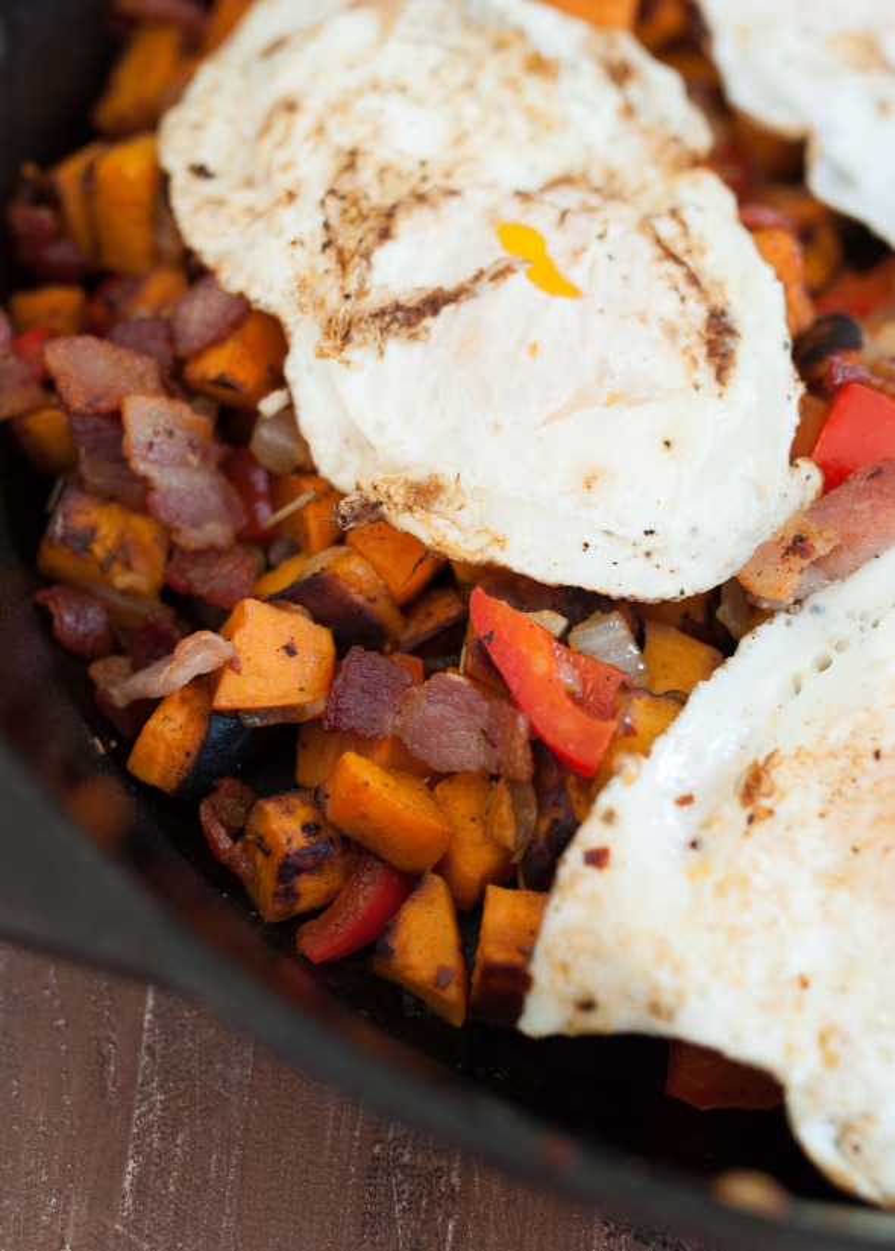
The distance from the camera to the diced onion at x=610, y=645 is 20.9 cm.
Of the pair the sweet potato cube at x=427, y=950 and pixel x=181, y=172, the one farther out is pixel x=181, y=172.
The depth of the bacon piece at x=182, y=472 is 22.1 cm.
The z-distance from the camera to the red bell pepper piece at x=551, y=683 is 19.8 cm.
